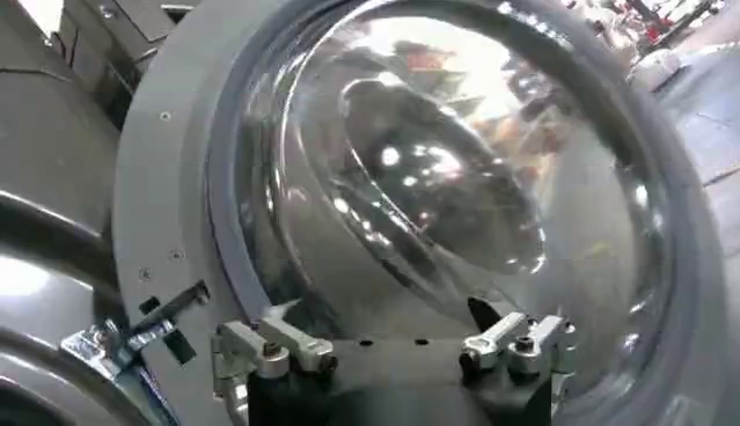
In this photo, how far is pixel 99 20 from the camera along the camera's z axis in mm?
413

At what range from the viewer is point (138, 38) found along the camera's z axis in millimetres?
418

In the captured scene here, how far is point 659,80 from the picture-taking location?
318.6cm

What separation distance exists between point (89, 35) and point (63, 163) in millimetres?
240

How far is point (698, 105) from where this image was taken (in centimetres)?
210.3

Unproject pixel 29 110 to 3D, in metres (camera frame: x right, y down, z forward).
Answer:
(-0.254, -0.076, 0.285)

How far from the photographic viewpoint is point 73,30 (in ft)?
1.418

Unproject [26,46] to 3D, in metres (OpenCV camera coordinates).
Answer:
(-0.293, -0.142, 0.328)

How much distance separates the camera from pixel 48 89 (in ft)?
1.017

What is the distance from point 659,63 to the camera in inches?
124.24

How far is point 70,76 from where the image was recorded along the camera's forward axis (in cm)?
34.5

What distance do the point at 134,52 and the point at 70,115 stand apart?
14.4 centimetres

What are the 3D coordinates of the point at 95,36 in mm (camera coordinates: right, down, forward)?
(-303, -195, 422)

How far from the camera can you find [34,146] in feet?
0.874
